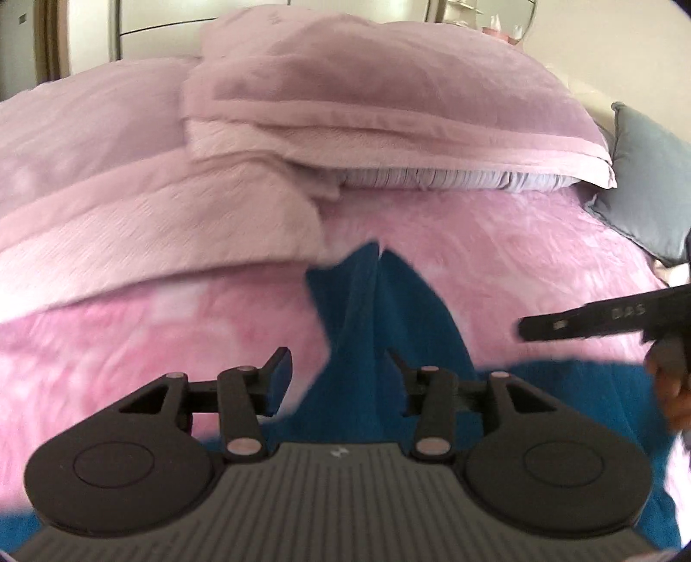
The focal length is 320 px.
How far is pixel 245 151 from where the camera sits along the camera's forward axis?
0.771ft

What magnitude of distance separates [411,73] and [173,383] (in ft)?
1.24

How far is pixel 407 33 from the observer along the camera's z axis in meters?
0.42

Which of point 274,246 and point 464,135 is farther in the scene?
point 464,135

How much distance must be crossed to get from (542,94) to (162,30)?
1652 mm

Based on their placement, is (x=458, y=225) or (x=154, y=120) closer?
(x=154, y=120)

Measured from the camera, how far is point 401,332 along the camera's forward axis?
22.6cm

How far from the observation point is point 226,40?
323 millimetres

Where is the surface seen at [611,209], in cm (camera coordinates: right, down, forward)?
(58.0, -14.2, 49.0)

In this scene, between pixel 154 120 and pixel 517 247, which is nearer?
pixel 154 120

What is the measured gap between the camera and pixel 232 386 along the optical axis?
0.285ft

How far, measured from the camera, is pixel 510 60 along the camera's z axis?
1.454 ft

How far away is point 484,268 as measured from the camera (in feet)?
1.09

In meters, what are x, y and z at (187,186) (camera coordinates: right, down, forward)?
(-0.113, -0.067, 0.217)

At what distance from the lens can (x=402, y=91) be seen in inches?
12.11

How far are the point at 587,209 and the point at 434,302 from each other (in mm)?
555

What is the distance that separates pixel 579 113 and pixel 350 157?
505 mm
